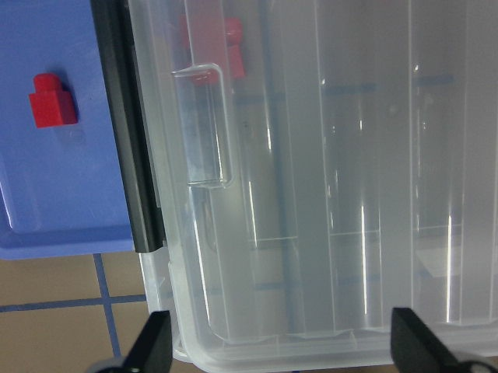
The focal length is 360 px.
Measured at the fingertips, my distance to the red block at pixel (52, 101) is 358 mm.
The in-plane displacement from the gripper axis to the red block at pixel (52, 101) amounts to 230 mm left and 125 mm up.
